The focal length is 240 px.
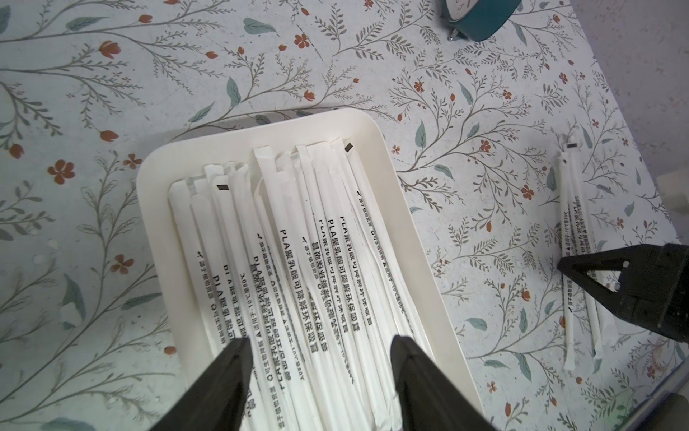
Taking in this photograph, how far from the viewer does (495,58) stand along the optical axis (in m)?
0.331

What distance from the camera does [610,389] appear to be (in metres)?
0.275

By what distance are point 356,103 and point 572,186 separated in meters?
0.311

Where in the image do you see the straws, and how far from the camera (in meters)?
[298, 243], 0.198 meters

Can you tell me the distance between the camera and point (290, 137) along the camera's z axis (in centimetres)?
20.1

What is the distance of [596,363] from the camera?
27.7cm

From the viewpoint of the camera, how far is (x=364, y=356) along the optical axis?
197 millimetres

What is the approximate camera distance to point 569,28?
0.394 m

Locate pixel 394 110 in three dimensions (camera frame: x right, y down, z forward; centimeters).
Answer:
(7.1, -10.7, 26.9)

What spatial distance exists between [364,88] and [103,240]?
26.5 cm

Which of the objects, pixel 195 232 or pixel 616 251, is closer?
pixel 195 232

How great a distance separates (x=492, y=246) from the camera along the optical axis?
27.0 cm

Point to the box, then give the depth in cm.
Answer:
(149, 178), 16.2 cm

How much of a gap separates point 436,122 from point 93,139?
1.070ft

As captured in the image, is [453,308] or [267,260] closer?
[267,260]

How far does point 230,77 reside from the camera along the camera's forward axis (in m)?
0.226

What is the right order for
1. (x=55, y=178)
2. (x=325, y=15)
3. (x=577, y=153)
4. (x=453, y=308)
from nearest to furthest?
1. (x=55, y=178)
2. (x=453, y=308)
3. (x=325, y=15)
4. (x=577, y=153)

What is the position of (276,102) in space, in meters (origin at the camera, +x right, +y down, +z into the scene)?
(-0.052, -0.100, 0.233)

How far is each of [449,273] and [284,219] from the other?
0.177m
